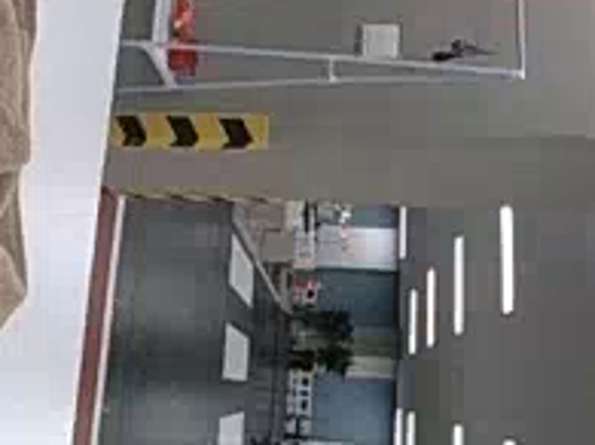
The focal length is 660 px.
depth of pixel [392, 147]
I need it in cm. 231.9cm
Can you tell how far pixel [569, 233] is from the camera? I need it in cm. 500.2cm
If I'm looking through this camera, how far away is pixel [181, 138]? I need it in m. 2.338m
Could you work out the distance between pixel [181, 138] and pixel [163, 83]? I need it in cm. 20.2cm
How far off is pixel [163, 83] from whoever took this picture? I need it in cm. 230.6cm
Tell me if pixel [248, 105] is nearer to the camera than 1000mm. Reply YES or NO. NO
